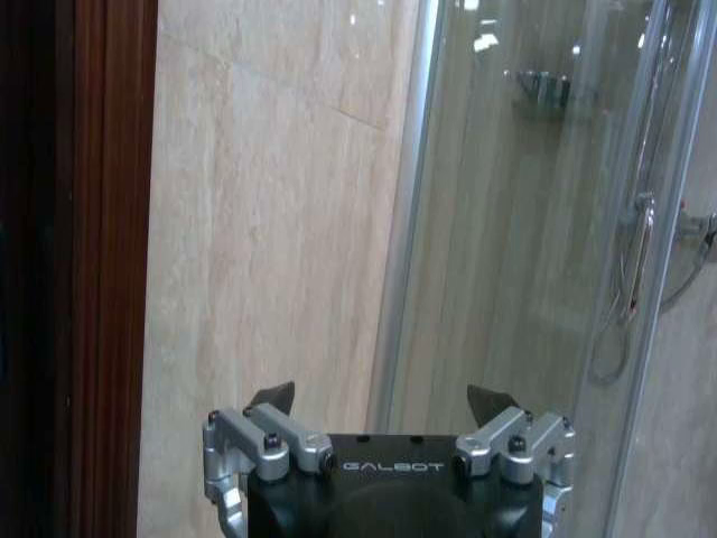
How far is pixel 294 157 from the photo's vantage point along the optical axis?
0.53 m

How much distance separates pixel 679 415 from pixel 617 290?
78.4 cm

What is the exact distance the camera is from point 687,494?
1040 millimetres

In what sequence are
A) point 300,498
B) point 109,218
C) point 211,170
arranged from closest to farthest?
point 300,498 → point 109,218 → point 211,170

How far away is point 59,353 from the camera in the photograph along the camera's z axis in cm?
36.3

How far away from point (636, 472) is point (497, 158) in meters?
0.96

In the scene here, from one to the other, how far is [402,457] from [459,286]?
60.7 cm

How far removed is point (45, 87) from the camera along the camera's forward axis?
0.35 meters

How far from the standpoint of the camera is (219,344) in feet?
1.57

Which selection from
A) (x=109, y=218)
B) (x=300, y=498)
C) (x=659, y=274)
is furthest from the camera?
(x=659, y=274)

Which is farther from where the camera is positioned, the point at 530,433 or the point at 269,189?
the point at 269,189

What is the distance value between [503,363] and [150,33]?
2.064ft

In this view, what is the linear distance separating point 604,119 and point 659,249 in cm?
16.6

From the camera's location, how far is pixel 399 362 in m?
0.76

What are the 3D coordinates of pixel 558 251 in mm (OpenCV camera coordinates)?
(323, -26, 605)

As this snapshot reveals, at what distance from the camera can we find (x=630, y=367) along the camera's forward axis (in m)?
0.55

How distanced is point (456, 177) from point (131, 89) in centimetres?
54.4

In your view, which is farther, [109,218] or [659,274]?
[659,274]

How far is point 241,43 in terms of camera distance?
1.445 feet

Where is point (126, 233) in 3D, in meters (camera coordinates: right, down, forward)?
(-0.237, -0.029, 0.360)

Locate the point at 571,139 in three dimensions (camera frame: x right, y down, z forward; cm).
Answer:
(34.0, -16.3, 59.5)

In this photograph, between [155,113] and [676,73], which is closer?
[155,113]

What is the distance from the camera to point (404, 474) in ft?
0.39
